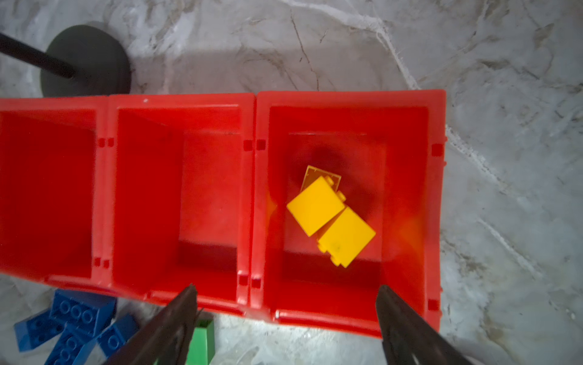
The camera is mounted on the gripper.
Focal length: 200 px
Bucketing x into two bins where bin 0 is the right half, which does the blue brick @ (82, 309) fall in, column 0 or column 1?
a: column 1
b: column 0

a

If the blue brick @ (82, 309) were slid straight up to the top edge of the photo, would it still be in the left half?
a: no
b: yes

b

